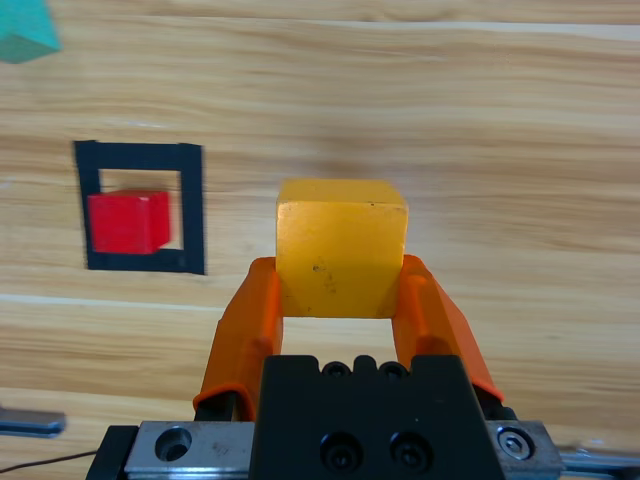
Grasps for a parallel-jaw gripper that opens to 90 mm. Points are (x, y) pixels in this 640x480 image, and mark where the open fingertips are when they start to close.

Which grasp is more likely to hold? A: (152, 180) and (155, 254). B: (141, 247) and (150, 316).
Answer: A

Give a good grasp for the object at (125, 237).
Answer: [[125, 256], [160, 174]]

